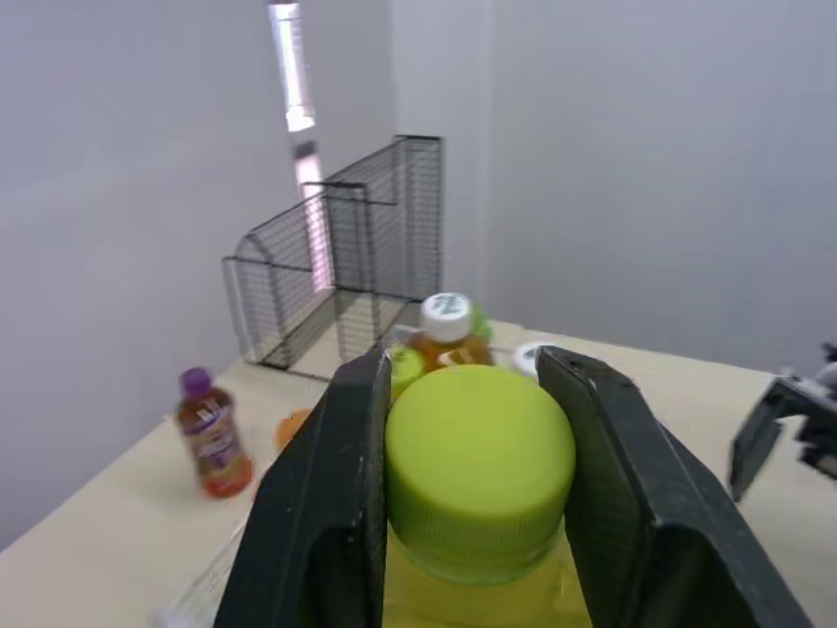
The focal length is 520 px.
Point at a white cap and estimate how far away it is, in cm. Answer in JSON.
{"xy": [446, 310], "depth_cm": 31.4}
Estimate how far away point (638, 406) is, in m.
0.072
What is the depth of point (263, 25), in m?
0.779
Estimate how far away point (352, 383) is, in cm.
7.8
